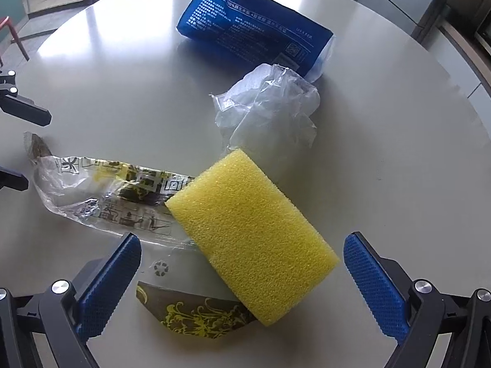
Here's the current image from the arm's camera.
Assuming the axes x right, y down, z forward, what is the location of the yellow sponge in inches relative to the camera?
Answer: (0.4, 1.6, 5.2)
